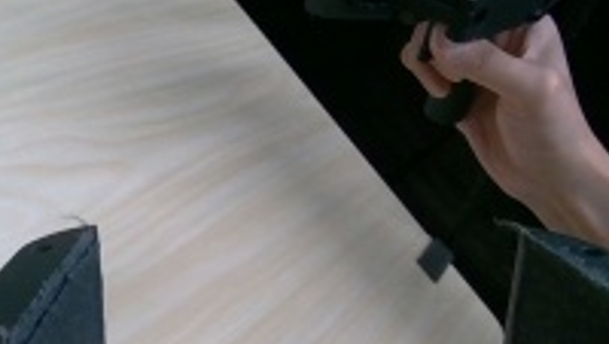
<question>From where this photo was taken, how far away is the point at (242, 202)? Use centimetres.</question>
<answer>Around 38.3 cm.</answer>
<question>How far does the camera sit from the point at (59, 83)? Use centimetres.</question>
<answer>34.4 cm, roughly.</answer>
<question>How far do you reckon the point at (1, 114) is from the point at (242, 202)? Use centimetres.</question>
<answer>It comes to 14.0 cm.</answer>
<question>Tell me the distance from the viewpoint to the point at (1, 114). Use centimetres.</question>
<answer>Approximately 30.4 cm.</answer>
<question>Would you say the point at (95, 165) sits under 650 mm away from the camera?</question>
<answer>yes</answer>
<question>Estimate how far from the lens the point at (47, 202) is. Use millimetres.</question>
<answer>Somewhere near 290 mm.</answer>
